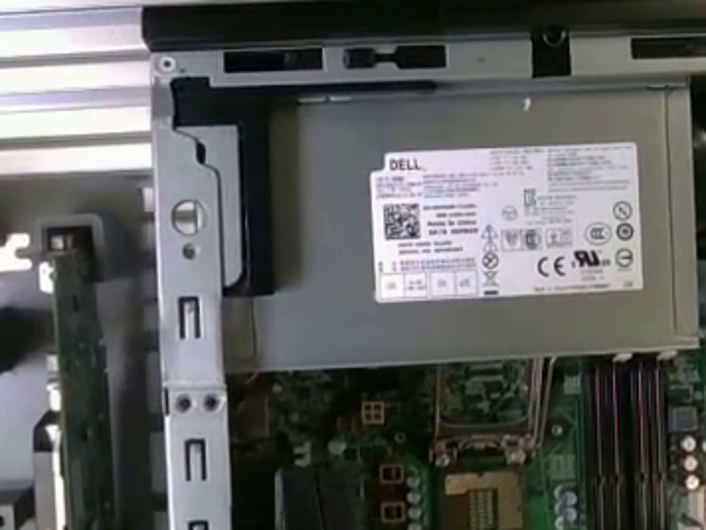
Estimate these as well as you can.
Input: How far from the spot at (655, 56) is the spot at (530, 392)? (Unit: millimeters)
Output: About 184 mm.
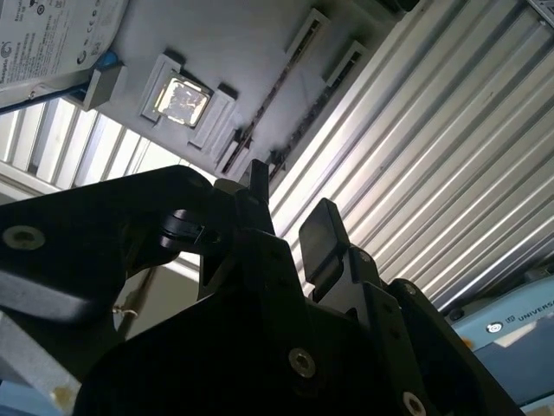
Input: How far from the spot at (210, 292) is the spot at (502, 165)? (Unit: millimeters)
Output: About 323 mm.
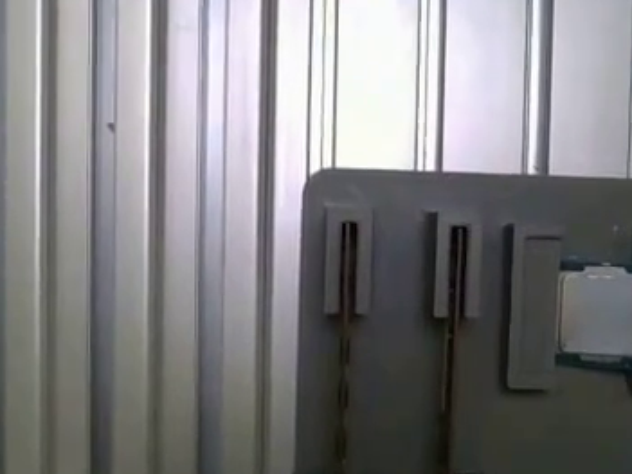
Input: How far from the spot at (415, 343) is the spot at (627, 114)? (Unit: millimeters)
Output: About 115 mm.
